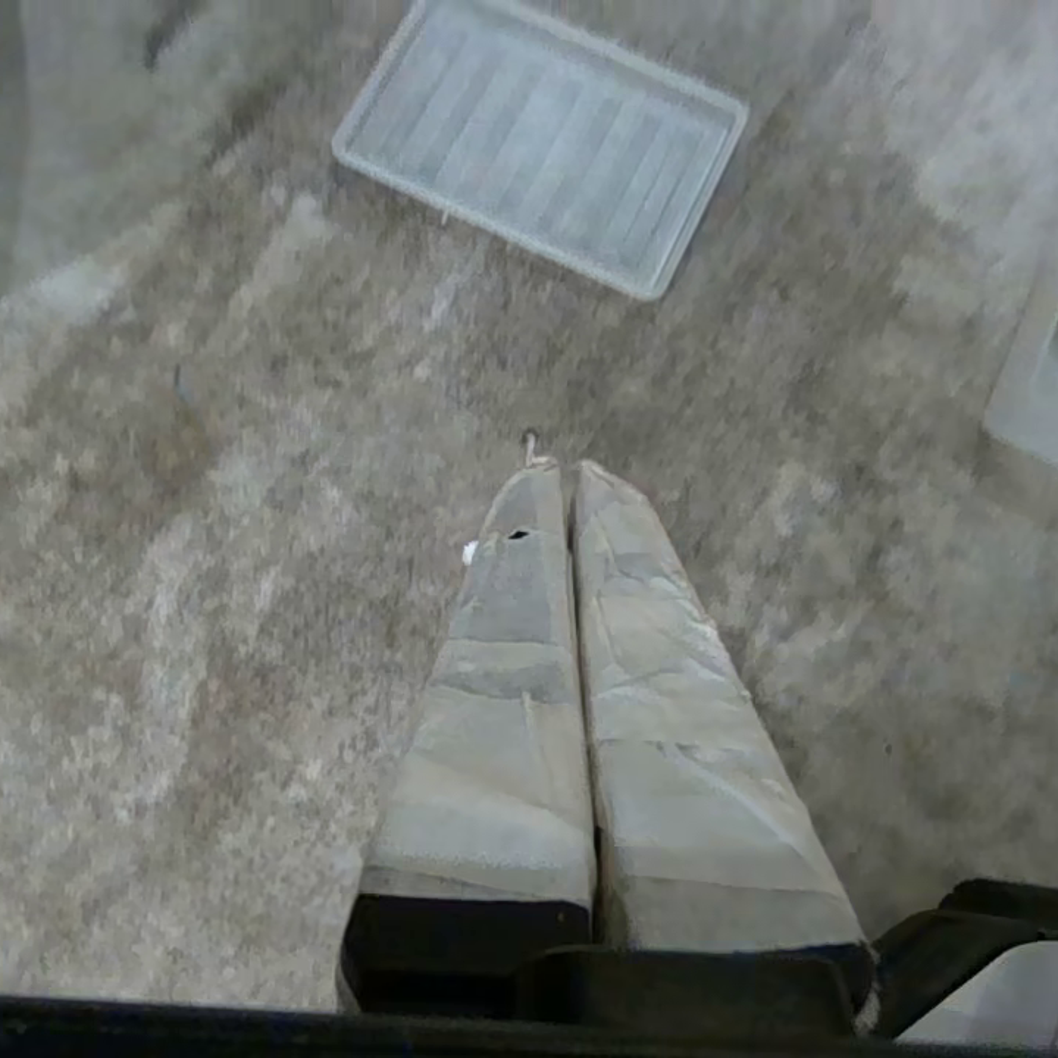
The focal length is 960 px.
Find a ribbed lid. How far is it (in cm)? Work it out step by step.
Position in the image: (545, 138)
Opposite edges: (380, 60), (705, 207)
Apparent size = sqrt((705 - 380)^2 + (207 - 60)^2) = 357 px
Actual size ≈ 27.4 cm
Distance = focal length * actual size / apparent size = 960 * 27.4 / 357 = 73.7 cm
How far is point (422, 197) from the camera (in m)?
0.708
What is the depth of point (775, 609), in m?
0.656
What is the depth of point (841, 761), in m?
0.637
